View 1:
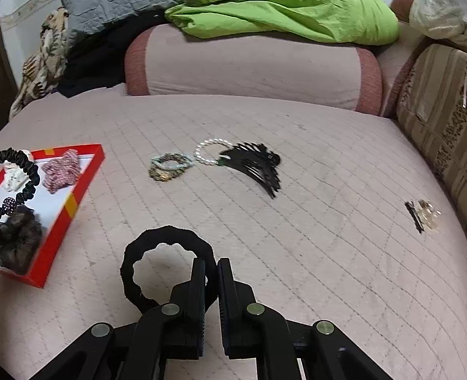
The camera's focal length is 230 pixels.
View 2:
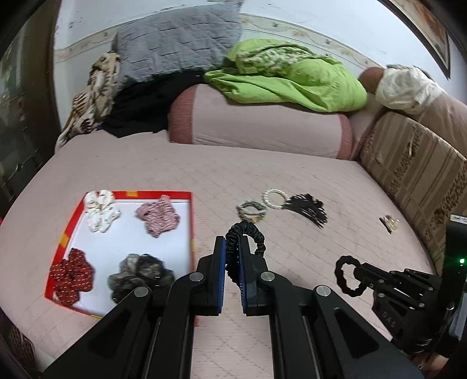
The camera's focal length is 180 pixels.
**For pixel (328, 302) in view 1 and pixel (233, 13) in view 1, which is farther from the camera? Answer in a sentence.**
My answer is pixel (233, 13) in view 1.

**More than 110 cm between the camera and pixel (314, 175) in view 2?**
no

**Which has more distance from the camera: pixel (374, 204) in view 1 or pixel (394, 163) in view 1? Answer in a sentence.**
Pixel (394, 163) in view 1 lies farther out.

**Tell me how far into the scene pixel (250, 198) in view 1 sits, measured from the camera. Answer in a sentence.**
That's 31.1 cm.

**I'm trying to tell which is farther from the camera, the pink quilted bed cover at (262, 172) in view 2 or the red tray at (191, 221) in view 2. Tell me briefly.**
The pink quilted bed cover.

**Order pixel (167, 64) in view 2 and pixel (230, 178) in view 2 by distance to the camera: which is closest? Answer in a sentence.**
I'd say pixel (230, 178) in view 2.

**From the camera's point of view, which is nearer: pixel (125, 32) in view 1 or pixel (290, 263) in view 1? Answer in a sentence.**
Pixel (290, 263) in view 1 is nearer the lens.

